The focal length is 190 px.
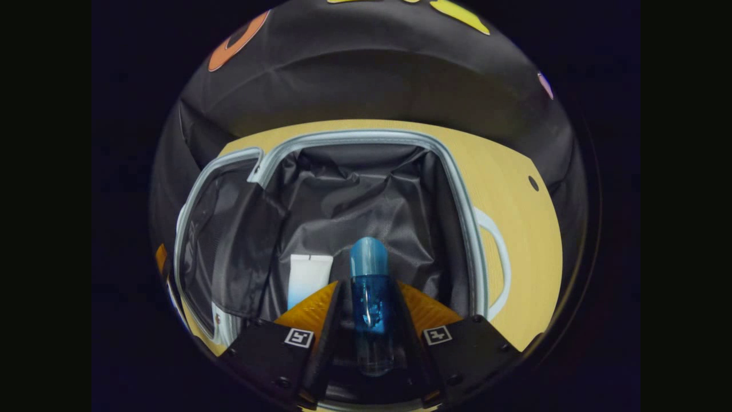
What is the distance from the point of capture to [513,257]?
22.3cm

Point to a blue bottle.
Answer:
(371,297)

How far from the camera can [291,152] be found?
0.265m

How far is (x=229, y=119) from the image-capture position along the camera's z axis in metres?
0.270

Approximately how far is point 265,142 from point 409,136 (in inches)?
11.53

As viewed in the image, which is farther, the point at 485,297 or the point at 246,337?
the point at 485,297

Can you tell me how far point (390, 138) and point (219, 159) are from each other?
36.0 cm

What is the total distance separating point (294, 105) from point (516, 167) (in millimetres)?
548

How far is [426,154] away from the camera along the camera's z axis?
246mm

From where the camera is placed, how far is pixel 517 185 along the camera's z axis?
293 millimetres

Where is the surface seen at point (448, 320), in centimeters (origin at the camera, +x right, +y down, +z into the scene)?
(4.5, 6.0, 8.2)

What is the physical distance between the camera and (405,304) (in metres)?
0.104

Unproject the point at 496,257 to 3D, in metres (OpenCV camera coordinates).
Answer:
(0.194, 0.057, 0.225)

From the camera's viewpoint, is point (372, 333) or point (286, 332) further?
point (372, 333)

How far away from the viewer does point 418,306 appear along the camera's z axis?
10.1 centimetres

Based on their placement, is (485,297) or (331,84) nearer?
(485,297)

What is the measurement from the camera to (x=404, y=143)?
24.6cm

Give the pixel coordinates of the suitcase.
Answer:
[457, 189]

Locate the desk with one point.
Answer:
(514, 183)

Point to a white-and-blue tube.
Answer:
(305, 277)

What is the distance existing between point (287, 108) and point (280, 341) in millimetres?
474
